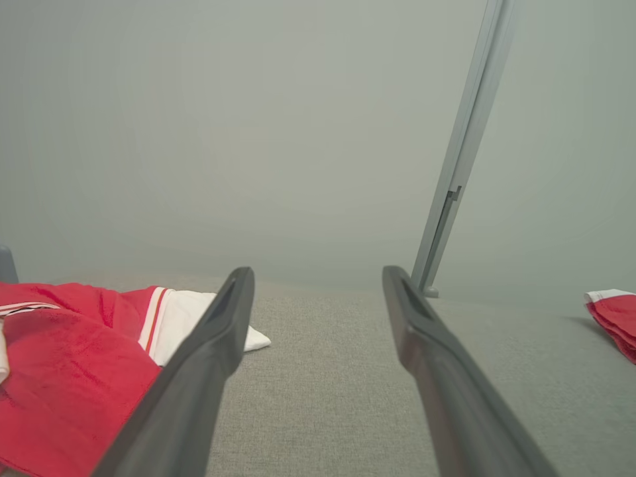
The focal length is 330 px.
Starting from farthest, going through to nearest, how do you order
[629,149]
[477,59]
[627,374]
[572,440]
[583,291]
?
1. [583,291]
2. [629,149]
3. [477,59]
4. [627,374]
5. [572,440]

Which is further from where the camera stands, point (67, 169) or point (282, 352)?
point (67, 169)

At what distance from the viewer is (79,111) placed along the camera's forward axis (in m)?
0.61

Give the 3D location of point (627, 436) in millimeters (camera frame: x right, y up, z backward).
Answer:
(282, -181, -280)

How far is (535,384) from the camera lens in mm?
331

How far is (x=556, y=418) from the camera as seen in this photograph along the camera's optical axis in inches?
11.52

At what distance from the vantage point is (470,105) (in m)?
0.66

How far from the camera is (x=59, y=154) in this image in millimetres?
637

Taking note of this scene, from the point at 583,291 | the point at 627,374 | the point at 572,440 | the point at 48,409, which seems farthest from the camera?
the point at 583,291

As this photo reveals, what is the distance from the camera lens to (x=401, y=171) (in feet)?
2.29

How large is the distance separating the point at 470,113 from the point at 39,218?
93.3cm

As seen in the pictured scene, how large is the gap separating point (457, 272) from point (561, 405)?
51.6 cm

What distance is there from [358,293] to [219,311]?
1.406 feet

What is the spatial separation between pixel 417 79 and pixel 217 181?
45.1 cm

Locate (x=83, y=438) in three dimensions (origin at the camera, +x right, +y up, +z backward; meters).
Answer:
(-0.149, -0.128, -0.206)

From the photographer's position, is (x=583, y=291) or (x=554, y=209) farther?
(x=583, y=291)

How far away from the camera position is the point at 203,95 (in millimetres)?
616

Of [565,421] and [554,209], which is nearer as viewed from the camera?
[565,421]

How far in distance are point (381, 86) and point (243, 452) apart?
0.63m

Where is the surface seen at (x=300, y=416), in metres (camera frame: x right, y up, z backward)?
(-0.014, -0.143, -0.265)

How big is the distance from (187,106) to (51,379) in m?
0.53

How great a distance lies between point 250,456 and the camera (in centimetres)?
23.0

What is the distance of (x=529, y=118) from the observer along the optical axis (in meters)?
0.67
